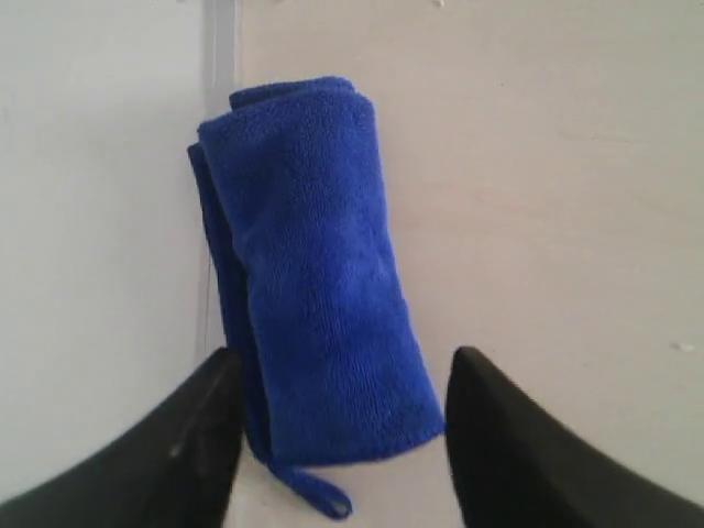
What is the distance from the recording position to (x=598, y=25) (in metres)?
0.250

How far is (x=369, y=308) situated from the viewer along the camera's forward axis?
0.656ft

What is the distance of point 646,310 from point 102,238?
242 mm

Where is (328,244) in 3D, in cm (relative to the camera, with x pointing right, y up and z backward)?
(-0.8, -0.1, -20.0)

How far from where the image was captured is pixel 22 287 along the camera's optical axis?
0.248 meters

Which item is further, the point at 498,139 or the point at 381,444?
the point at 498,139

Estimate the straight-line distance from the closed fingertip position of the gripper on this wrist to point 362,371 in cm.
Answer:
7.5

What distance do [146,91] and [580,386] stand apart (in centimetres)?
23.5

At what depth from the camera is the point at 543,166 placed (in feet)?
0.800

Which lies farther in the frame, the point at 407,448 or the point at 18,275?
the point at 18,275

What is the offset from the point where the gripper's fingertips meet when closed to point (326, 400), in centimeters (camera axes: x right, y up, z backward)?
(-0.8, -2.5, -7.5)

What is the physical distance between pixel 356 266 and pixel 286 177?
0.143 ft

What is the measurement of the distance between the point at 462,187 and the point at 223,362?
0.163m

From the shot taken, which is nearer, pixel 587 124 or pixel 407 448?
pixel 407 448

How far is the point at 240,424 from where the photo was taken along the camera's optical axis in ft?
0.380

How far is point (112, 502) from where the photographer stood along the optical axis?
0.064m

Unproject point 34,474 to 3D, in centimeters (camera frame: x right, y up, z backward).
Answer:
(-13.7, -10.1, -23.6)

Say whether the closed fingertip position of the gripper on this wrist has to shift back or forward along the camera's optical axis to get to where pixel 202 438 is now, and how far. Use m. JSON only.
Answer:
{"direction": "back", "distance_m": 0.032}

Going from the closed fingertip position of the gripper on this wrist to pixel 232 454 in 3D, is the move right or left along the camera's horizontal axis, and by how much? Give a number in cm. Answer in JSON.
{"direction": "left", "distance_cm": 2.3}

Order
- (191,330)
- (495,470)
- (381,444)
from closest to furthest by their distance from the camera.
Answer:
(495,470), (381,444), (191,330)

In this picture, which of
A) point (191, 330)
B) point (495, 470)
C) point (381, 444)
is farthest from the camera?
point (191, 330)

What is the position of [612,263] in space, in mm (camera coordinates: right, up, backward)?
(114, -9, -237)

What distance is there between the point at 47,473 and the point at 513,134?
0.829ft

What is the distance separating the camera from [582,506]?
2.62 inches

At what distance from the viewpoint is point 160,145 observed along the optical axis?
0.253m

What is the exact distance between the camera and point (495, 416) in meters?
0.092

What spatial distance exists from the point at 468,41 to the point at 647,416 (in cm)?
18.2
